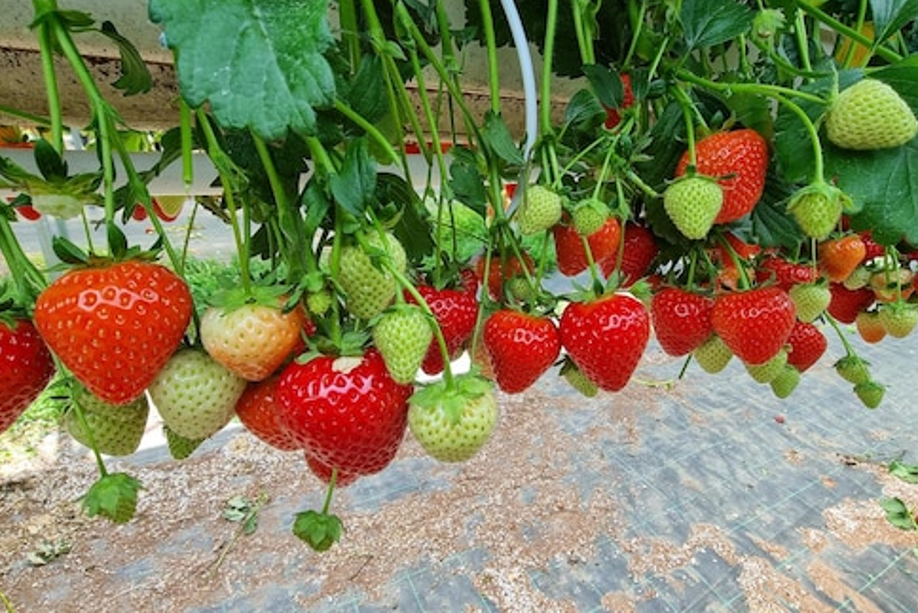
Question: How much is the width of the unripe green strawberry located at (196,393)?
Answer: A grasp on the unripe green strawberry located at (196,393) requires a jaw opening of about 2.6 centimeters.

Question: How much is the width of the red strawberry located at (114,325)?
Answer: A grasp on the red strawberry located at (114,325) requires a jaw opening of about 4.3 centimeters.

Question: Give the 3D distance separating the unripe green strawberry located at (196,393) and the red strawberry located at (114,325).
Answer: The distance of the unripe green strawberry located at (196,393) from the red strawberry located at (114,325) is about 3.3 centimeters.

